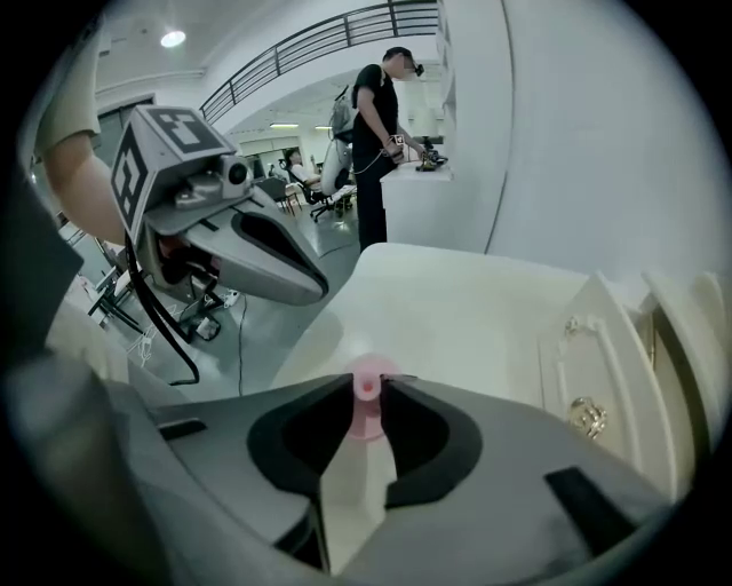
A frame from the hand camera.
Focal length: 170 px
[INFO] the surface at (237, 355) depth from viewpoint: 39.2 in.
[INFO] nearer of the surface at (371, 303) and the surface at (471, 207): The surface at (371, 303).
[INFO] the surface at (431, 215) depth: 33.3 in.
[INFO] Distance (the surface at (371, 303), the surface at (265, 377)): 42.3 in.
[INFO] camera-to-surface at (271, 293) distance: 4.4 in.
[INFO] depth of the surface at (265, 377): 35.1 in.
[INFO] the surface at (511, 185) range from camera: 21.3 in.
